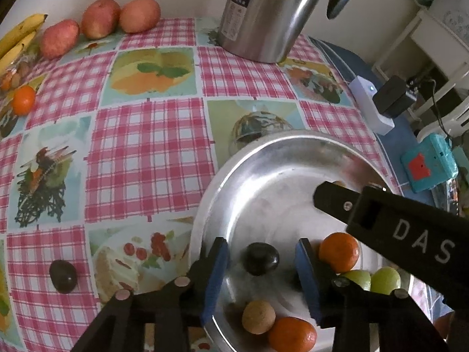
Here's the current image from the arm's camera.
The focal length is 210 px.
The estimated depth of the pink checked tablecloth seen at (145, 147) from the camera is 16.5 cm.
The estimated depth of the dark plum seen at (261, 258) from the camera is 14.7 cm.
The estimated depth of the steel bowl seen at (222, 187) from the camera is 14.2 cm.
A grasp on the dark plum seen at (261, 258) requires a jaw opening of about 2.9 cm.
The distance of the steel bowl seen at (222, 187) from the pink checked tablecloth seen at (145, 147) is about 9.0 cm.
